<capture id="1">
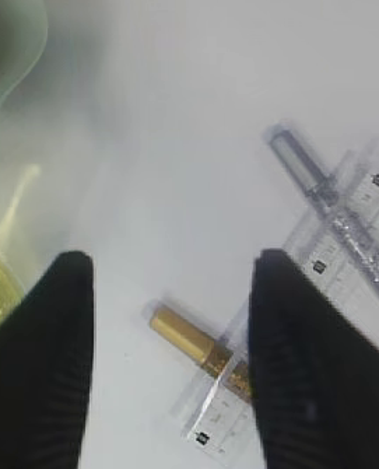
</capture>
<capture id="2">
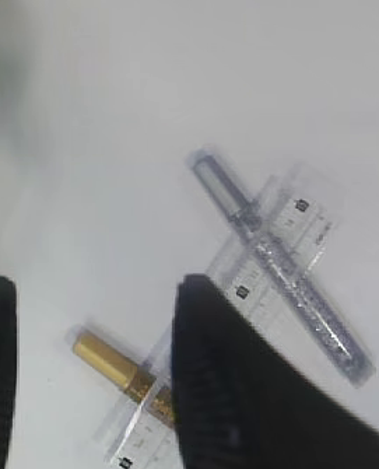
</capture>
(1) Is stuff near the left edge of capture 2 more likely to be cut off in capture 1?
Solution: no
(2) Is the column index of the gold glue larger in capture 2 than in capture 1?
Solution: no
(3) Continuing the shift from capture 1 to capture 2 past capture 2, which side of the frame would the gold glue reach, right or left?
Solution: left
